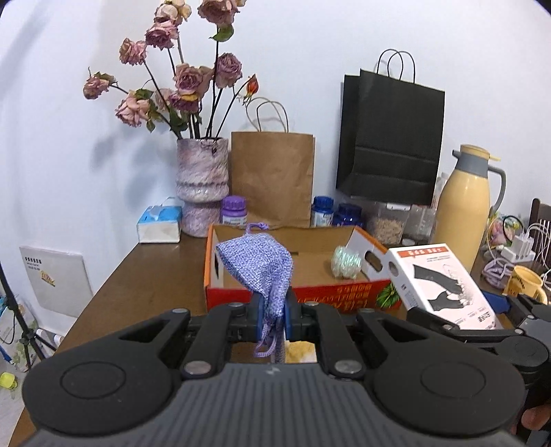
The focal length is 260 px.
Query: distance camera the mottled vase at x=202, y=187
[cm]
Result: approx. 56.4 centimetres
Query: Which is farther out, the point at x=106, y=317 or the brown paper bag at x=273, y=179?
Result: the brown paper bag at x=273, y=179
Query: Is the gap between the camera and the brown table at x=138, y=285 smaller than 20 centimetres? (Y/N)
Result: N
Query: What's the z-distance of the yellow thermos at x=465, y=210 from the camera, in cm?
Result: approx. 45.2 centimetres
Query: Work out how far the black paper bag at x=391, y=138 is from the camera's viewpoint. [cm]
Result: approx. 55.9 centimetres
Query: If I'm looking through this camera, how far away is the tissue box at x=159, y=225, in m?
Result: approx. 0.555 metres
